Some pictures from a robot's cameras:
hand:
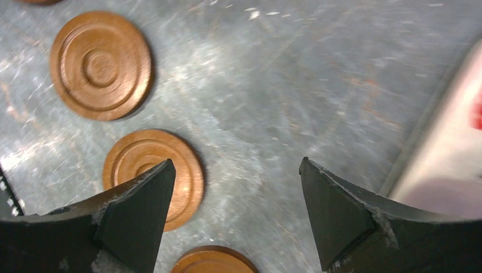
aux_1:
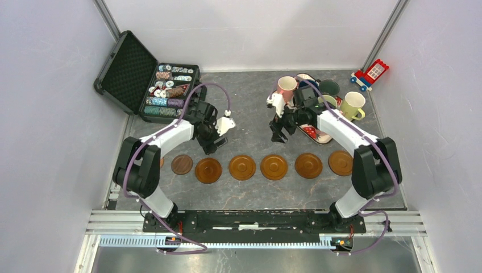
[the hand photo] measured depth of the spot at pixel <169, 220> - 256 mm
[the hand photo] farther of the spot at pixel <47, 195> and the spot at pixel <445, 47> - the spot at pixel <47, 195>
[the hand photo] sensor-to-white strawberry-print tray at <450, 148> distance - 228 mm
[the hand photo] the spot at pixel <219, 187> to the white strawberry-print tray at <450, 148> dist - 224 mm
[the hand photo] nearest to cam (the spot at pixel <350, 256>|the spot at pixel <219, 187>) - the spot at pixel <350, 256>
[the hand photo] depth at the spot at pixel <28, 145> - 276 mm
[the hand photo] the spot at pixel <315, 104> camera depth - 240 mm
